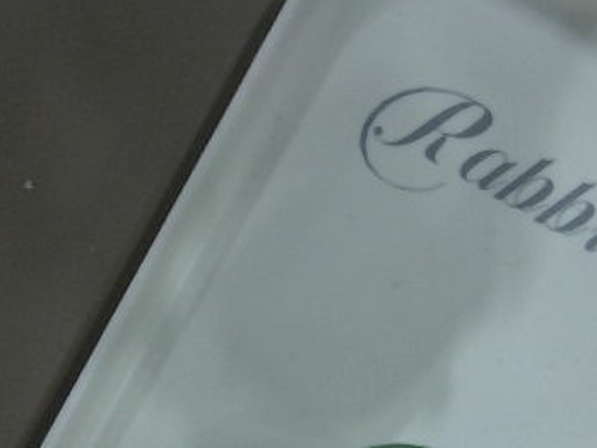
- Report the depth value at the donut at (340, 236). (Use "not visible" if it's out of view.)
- not visible
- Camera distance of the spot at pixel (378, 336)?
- 20.3 centimeters
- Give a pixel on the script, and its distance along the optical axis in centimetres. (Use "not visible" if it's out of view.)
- (527, 195), 19.7 centimeters
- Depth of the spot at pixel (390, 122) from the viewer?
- 19.6 centimeters
